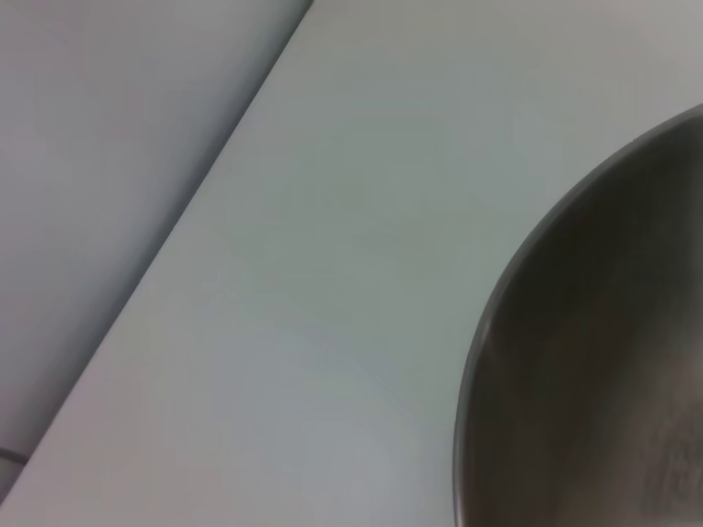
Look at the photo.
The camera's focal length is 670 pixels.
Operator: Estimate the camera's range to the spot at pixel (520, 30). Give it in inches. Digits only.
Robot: 13.3
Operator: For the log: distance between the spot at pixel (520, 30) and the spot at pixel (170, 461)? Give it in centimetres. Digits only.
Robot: 26.5
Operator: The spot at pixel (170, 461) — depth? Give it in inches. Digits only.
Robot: 11.5
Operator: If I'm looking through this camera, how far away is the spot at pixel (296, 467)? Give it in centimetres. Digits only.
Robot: 27.3
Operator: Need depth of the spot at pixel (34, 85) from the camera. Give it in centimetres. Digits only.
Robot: 27.4
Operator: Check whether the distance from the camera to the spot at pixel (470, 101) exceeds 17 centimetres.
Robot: yes
